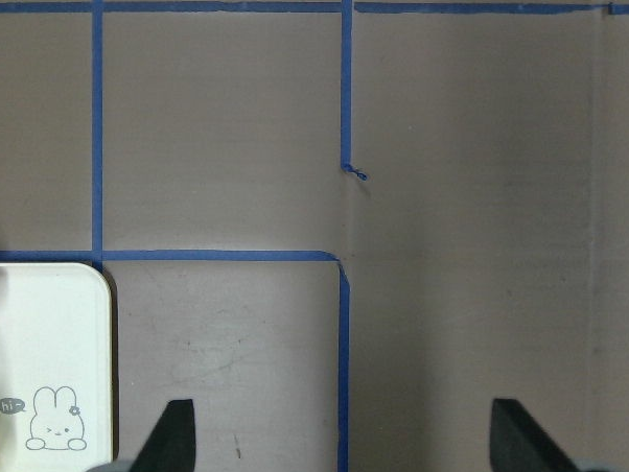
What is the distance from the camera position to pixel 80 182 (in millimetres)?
464

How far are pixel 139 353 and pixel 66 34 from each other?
315mm

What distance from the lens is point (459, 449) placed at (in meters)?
0.474

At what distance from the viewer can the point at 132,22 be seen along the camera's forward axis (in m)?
0.461

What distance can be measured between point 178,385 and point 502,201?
0.361 meters

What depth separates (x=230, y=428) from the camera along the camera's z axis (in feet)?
1.547

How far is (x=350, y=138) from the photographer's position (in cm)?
46.5

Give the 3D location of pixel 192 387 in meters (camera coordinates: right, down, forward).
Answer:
(-0.118, 0.148, 0.470)

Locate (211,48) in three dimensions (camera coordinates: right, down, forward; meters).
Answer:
(-0.098, -0.179, 0.462)

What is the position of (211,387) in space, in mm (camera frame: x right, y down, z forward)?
(-100, 148, 470)

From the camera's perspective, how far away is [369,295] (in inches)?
18.48

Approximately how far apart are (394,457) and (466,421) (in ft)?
0.258

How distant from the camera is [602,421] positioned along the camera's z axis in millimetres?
474

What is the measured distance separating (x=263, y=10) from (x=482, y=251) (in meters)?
0.311

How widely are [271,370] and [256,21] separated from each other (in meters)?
0.336

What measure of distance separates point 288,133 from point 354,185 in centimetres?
8.1

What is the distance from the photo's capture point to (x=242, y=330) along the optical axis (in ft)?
1.540

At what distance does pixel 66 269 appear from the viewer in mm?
463
